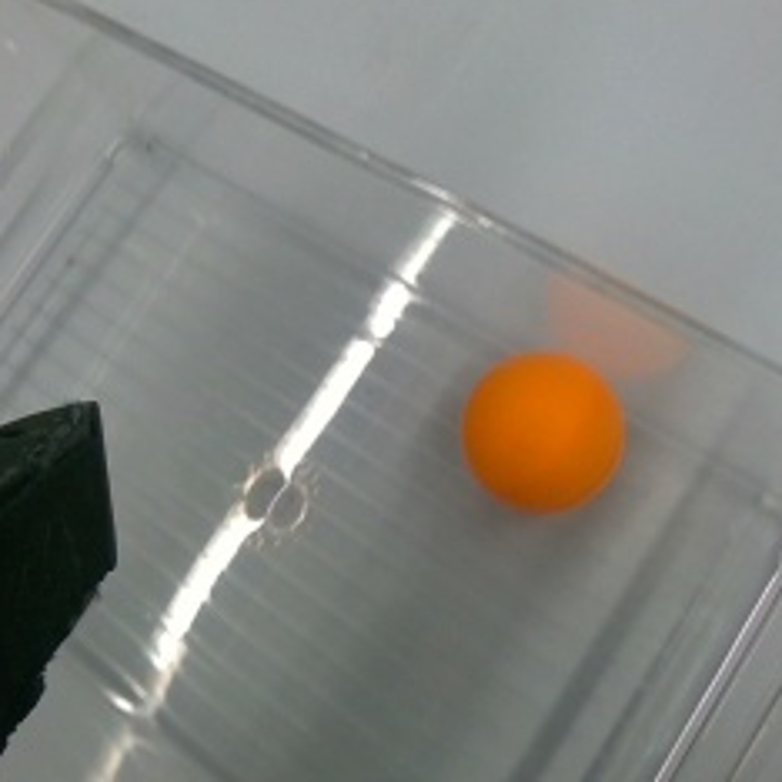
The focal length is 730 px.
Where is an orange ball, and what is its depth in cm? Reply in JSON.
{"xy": [539, 429], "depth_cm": 17.1}
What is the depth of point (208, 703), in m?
0.213
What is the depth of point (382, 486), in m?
0.216
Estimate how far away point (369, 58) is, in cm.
25.2
